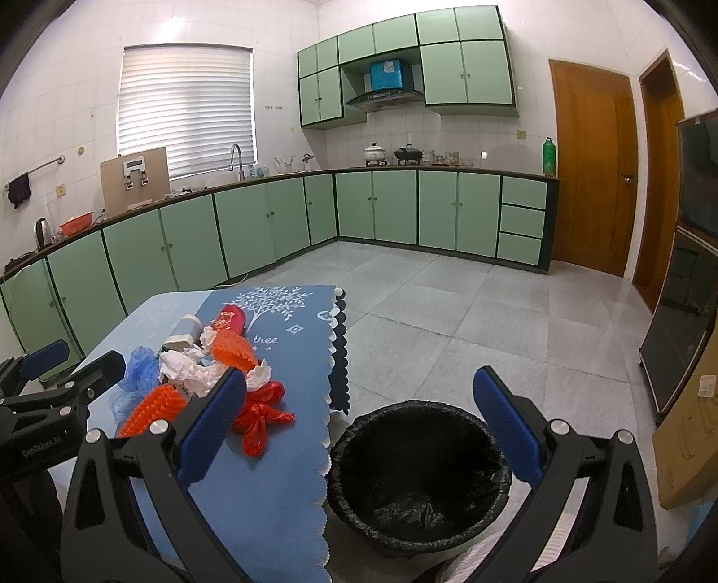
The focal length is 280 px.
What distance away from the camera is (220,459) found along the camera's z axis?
0.242 m

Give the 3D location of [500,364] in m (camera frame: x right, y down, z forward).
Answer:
(0.595, 0.303, 1.031)

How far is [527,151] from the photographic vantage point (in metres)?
1.907

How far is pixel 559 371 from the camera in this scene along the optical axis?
0.923 metres

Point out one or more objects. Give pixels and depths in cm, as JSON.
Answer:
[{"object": "bin", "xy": [417, 471], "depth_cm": 56.0}]

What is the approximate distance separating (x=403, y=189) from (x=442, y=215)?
0.413 meters

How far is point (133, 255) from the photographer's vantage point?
1276mm

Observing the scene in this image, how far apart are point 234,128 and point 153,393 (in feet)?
8.780

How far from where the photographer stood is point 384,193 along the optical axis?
2390mm

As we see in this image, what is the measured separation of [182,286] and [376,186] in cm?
184.9

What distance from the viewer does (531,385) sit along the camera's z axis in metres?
0.889

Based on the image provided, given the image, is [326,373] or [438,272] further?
[438,272]

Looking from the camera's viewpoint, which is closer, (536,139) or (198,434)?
(198,434)

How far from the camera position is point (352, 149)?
9.578 feet

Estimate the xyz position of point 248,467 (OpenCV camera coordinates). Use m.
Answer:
(-0.121, 0.191, 0.237)

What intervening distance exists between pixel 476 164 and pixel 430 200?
0.679m

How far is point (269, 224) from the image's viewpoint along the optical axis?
84.08 inches

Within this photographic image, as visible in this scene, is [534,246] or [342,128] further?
[342,128]
